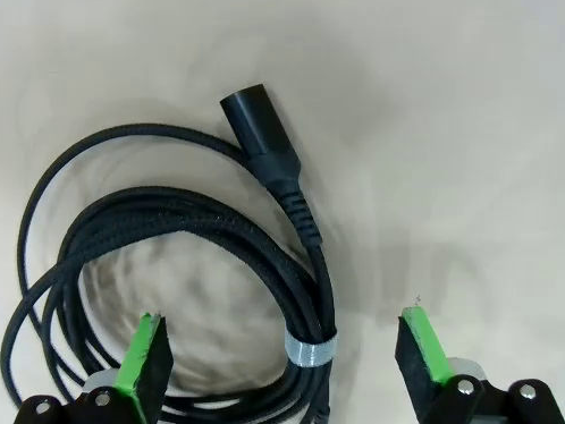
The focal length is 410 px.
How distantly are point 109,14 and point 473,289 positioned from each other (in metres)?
0.173

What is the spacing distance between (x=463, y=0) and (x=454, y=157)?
53mm

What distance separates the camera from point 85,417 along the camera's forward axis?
90 millimetres

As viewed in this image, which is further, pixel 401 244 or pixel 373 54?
pixel 401 244

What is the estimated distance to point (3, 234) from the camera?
0.179m

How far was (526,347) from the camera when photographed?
153mm

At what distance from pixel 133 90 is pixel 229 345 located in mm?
115

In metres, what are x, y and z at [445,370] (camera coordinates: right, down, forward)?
(0.046, 0.045, 0.105)

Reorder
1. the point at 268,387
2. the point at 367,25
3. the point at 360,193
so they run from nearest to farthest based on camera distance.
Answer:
1. the point at 367,25
2. the point at 360,193
3. the point at 268,387

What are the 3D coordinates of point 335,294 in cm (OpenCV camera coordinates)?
(2.0, 3.2, 15.7)

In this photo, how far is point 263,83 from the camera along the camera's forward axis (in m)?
0.132

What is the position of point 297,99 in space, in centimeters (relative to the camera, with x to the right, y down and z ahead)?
(0.5, -3.7, 13.2)

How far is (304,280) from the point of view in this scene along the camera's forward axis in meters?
0.144

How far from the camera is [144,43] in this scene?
5.23 inches

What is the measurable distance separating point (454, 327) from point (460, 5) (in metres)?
0.122

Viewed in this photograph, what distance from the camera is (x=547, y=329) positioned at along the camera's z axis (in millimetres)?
148

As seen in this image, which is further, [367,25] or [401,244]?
[401,244]

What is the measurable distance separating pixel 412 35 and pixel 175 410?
0.645ft

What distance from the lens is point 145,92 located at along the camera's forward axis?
0.140 meters

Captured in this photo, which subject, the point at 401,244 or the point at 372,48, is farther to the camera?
the point at 401,244

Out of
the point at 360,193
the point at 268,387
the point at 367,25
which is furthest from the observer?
the point at 268,387

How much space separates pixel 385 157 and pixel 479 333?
8.7 cm

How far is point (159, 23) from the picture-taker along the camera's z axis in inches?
5.09
